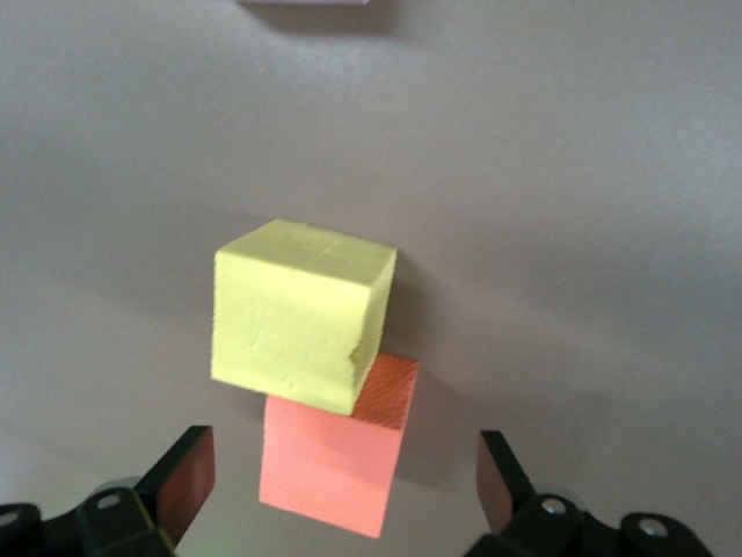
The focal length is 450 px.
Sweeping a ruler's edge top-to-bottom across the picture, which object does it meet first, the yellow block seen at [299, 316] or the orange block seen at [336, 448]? the yellow block
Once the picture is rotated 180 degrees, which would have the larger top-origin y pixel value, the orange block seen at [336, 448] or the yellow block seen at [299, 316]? the yellow block
